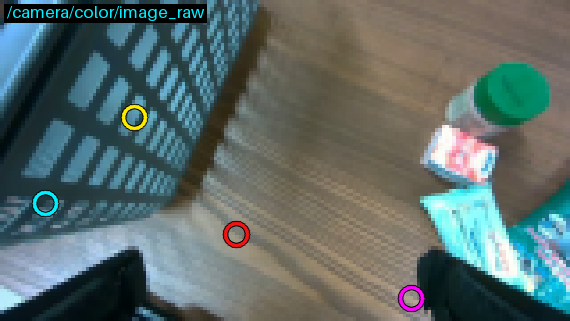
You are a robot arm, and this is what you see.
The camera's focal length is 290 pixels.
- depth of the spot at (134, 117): 18.8 cm
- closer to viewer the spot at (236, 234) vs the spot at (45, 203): the spot at (45, 203)
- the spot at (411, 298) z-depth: 33.4 cm
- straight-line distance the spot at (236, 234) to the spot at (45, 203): 22.9 cm
